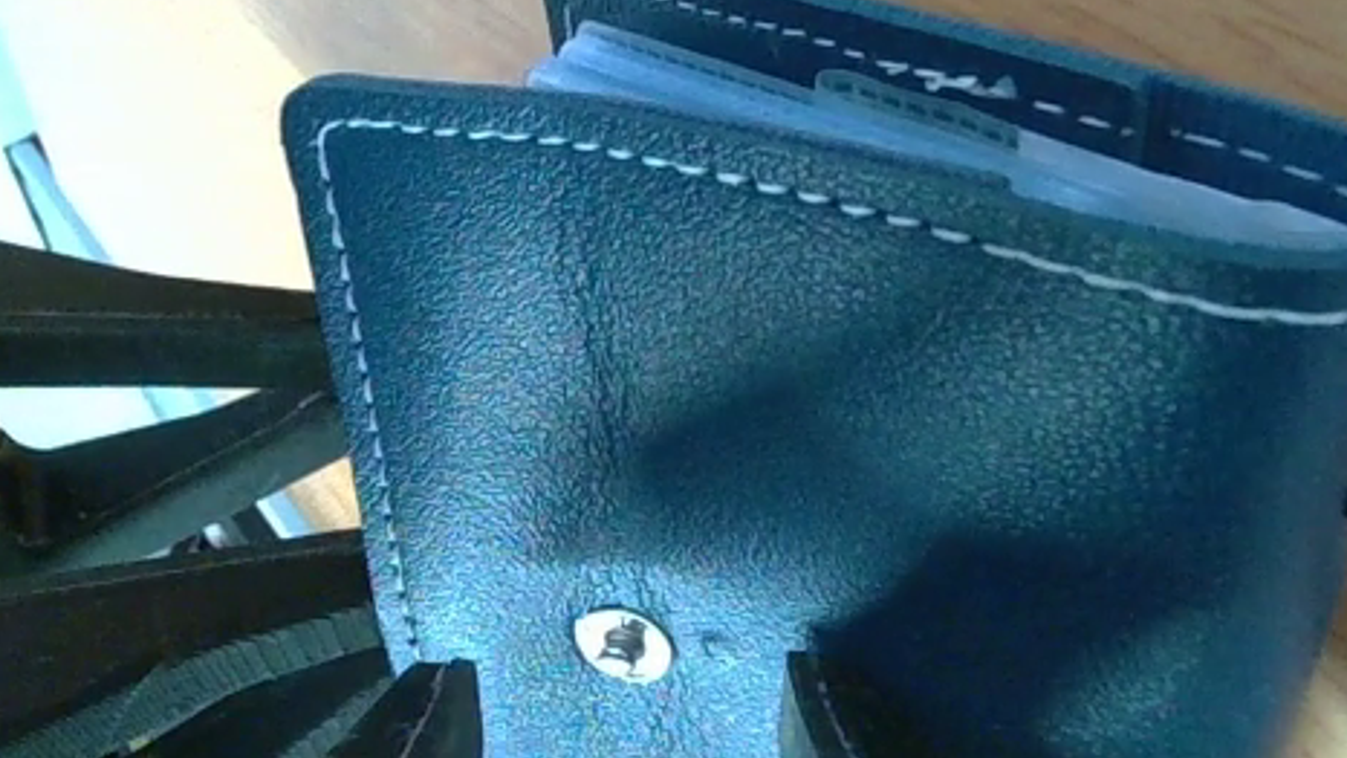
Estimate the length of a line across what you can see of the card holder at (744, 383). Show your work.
Real span ≈ 7.7 cm
Edge pixels: (343, 391), (1322, 632)
Span in pixels = sqrt((1322 - 343)^2 + (632 - 391)^2) = 1008 px
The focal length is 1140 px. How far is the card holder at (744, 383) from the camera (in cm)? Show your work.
Distance = focal length * real span / span in pixels = 1140 * 7.7 / 1008 = 8.7 cm
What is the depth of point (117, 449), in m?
0.156
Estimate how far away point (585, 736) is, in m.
0.110
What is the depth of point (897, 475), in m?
0.077
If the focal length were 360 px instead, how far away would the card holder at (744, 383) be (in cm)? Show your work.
Distance = focal length * real span / span in pixels = 360 * 7.7 / 1008 = 2.8 cm
